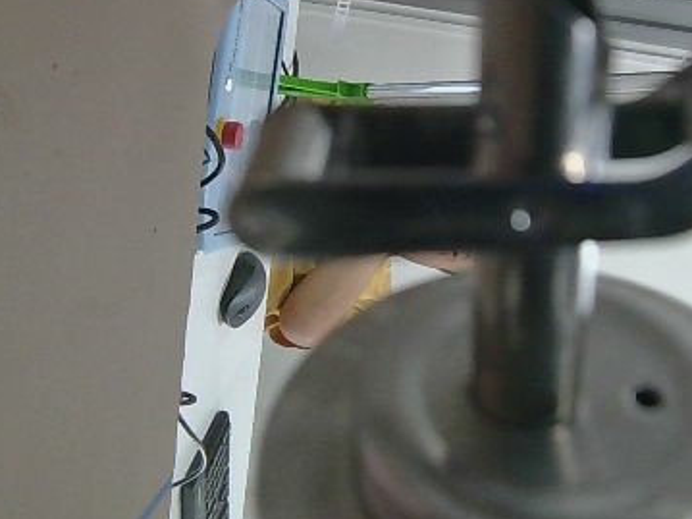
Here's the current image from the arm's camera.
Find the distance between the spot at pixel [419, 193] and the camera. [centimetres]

12.4 centimetres.

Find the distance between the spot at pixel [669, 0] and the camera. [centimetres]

51.5 centimetres.

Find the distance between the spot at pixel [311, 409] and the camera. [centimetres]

15.2 centimetres.

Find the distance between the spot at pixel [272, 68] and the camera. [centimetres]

106.7 centimetres.

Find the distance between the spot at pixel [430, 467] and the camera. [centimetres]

13.3 centimetres.

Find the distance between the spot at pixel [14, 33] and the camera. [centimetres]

36.2 centimetres.

